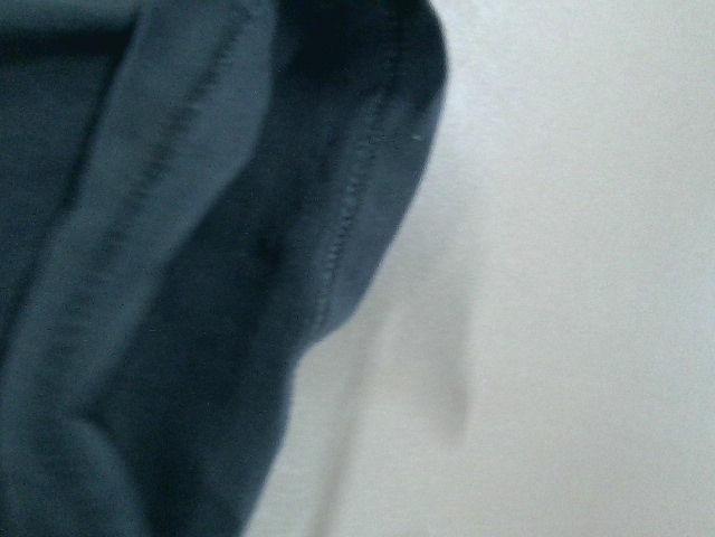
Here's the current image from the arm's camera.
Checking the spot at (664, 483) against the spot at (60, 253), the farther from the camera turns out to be the spot at (664, 483).
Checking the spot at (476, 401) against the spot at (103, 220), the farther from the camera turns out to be the spot at (476, 401).
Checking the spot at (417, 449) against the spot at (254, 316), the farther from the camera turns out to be the spot at (417, 449).
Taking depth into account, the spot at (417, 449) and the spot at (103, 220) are five inches apart.
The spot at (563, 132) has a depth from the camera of eight inches.
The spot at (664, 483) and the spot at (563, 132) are six inches apart.
